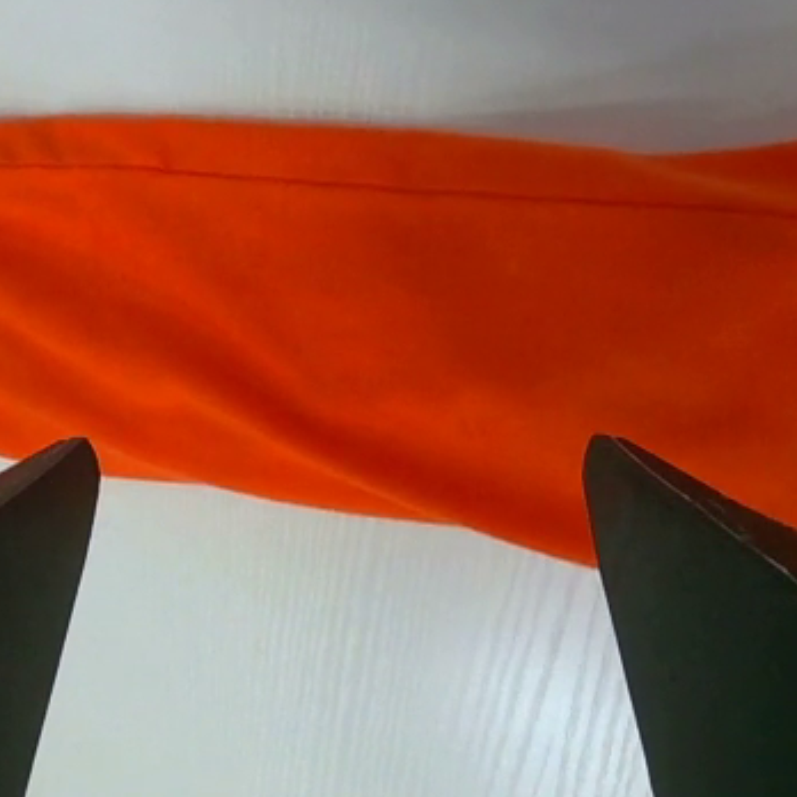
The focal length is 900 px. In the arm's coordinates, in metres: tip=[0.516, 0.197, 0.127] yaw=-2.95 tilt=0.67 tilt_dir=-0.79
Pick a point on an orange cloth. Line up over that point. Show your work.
Orange cloth: pixel (376, 321)
Going straight down, the gripper lands at: (485, 307)
Error right in the picture ~ -0.030 m
Error up in the picture ~ -0.007 m
Picture right, in the arm's axes = (cos(yaw), sin(yaw)) = (cos(-2.95), sin(-2.95)) = (-0.982, -0.190)
Picture up, in the arm's axes = (-sin(yaw), cos(yaw)) = (0.190, -0.982)
Move = error right * picture right + error up * picture up = -0.030 * (-0.982, -0.190) + (-0.007) * (0.190, -0.982) = (0.028, 0.013) m
Target = tip + move = (0.516, 0.197) + (0.028, 0.013) = (0.544, 0.210) m
Distance to move = sqrt(0.028**2 + 0.013**2) = 0.031 m
Lined up before the move (within 0.02 m)? 0.031 >= 0.02, so no
